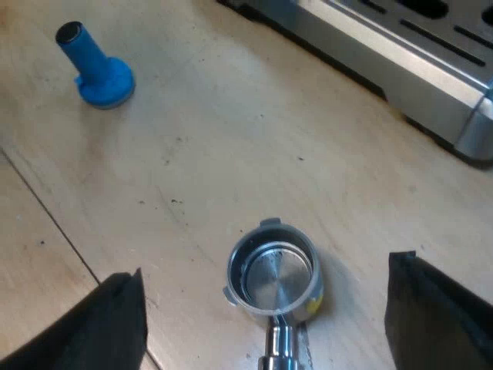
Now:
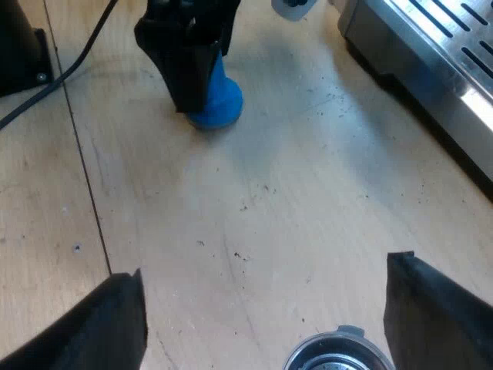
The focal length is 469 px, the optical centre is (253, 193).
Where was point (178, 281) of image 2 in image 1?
[133, 239]
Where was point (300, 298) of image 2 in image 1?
[233, 215]
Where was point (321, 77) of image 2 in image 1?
[194, 25]
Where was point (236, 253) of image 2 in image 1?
[172, 200]
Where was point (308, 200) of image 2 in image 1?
[215, 136]
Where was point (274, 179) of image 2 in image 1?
[183, 129]
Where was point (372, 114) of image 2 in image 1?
[246, 44]
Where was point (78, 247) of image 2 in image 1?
[42, 242]
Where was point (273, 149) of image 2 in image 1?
[173, 104]
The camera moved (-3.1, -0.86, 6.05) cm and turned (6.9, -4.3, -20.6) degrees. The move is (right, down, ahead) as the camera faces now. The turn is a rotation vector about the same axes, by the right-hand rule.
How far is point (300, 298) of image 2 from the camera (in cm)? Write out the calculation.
Match in image 1: (233, 215)
Lens distortion: small
Corrected for the turn = (233, 215) rotated by (-6.9, 4.3, 20.6) degrees = (251, 269)
Shift in x = 251 − 300 = -49 px
Pixels from centre = 251 − 253 = -2 px
Depth = (focal length × move right − pixels from centre × move ahead) / shift = (469 × (-3.1) − (-2) × 6.05) / (-49) = (-1453.9 − (-12.1)) / (-49) = -1441.8 / (-49) = 29.4 cm
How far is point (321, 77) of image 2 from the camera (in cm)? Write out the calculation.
Match in image 1: (194, 25)
Lens distortion: small
Corrected for the turn = (194, 25) rotated by (-6.9, 4.3, 20.6) degrees = (281, 82)
Shift in x = 281 − 321 = -40 px
Pixels from centre = 281 − 253 = 28 px
Depth = (focal length × move right − pixels from centre × move ahead) / shift = (469 × (-3.1) − 28 × 6.05) / (-40) = (-1453.9 − 169.4) / (-40) = -1623.3 / (-40) = 40.6 cm
